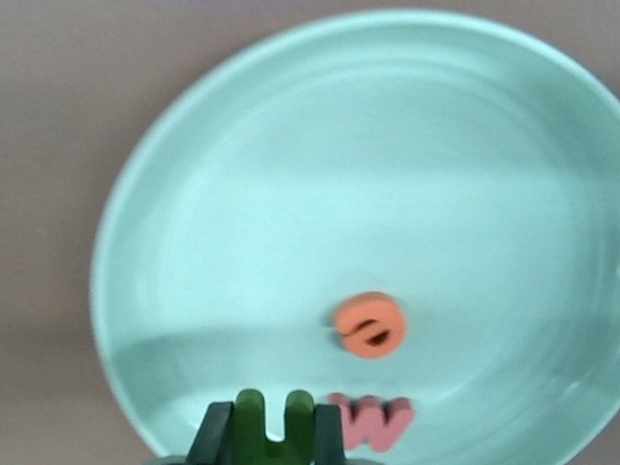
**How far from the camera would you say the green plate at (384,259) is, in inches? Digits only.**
8.0

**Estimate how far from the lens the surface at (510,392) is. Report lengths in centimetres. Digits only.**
22.4

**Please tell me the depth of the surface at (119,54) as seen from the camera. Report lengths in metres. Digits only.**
0.177

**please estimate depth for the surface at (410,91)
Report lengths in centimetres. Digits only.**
18.0

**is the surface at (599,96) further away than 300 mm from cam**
No.

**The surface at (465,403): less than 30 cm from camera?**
Yes.

